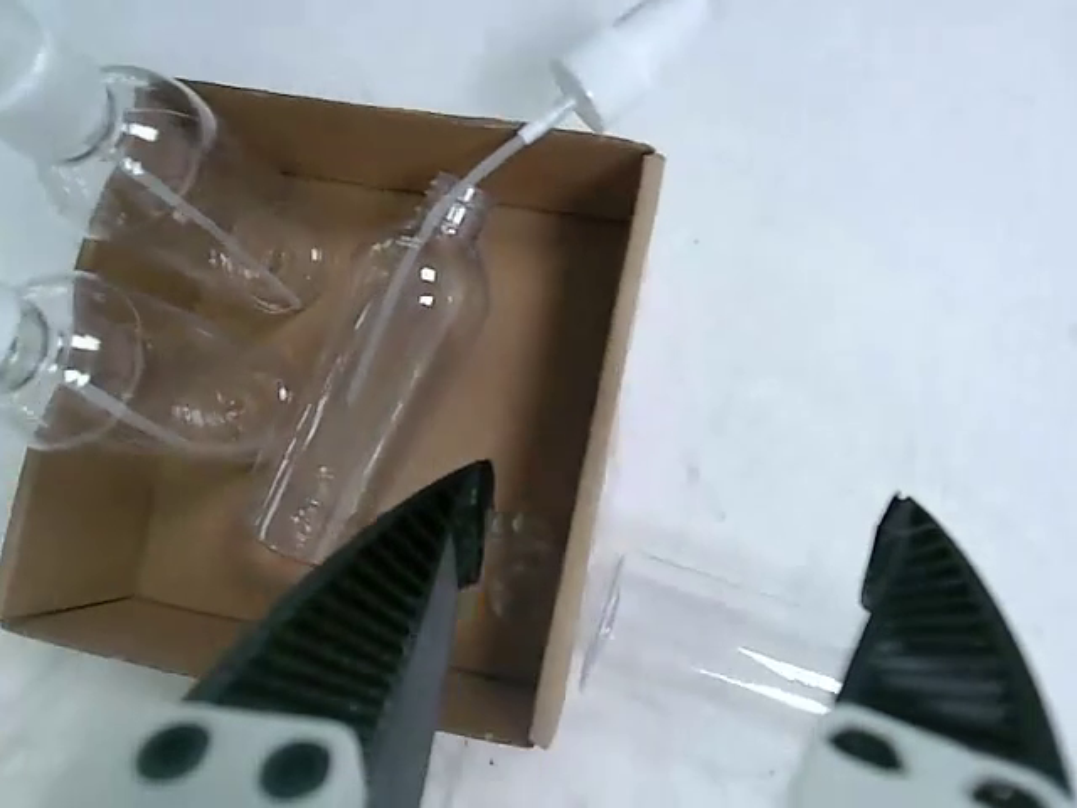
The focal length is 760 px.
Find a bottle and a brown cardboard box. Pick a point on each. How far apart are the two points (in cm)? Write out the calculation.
Bottle: pixel (372, 382), depth ~ 24.3 cm
Brown cardboard box: pixel (132, 563), depth ~ 25.6 cm
Gap in the image plane ~ 10.2 cm
Depth gap = 25.6 - 24.3 = 1.3 cm
Distance = sqrt(gap in the image plane**2 + depth gap**2) = sqrt(10.2**2 + 1.3**2) = 10.3 cm
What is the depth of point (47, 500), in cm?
22.1
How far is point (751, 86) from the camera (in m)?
0.248
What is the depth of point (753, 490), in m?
0.232
